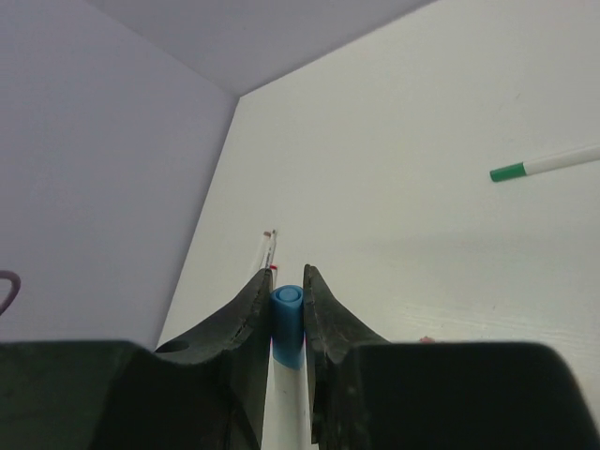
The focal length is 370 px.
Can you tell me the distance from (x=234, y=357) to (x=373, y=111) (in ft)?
1.687

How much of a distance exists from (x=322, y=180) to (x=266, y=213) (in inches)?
5.12

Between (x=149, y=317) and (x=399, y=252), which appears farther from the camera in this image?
(x=149, y=317)

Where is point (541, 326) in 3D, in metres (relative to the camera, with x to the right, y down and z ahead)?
(0.190, 0.079, 0.291)

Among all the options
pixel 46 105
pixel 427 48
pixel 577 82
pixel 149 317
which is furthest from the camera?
pixel 149 317

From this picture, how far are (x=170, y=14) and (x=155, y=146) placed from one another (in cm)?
25.5

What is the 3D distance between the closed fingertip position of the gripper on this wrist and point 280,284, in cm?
39.9

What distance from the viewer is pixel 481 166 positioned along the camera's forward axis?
0.377 metres

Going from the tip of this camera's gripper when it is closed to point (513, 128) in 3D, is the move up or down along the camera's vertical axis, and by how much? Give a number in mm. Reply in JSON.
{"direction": "up", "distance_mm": 118}

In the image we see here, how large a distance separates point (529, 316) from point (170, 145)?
734 millimetres

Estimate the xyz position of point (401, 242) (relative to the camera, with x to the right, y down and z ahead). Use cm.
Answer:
(11.2, 1.7, 41.6)

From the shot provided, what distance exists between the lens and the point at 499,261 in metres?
0.332

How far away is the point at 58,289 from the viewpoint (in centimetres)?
66.9

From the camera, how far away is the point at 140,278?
76.4cm

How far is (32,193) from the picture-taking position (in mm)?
642

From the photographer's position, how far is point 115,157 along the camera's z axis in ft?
2.401

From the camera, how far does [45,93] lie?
65.2 cm

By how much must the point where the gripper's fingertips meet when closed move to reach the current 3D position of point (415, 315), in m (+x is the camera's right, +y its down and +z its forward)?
(0.120, 0.069, 0.222)

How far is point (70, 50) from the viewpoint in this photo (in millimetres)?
677

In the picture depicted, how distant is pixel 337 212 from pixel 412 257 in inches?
5.62

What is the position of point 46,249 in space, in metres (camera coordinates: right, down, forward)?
(-0.457, 0.040, 0.656)

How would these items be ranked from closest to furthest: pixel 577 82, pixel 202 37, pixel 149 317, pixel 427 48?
pixel 577 82 → pixel 427 48 → pixel 202 37 → pixel 149 317

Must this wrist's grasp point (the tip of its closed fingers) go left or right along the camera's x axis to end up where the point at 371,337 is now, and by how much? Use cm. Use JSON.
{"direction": "right", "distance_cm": 2.1}

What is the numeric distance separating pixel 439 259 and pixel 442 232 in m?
0.029

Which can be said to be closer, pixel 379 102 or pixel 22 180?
pixel 379 102

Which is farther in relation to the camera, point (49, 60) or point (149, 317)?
point (149, 317)

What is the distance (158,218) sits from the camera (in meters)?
0.789
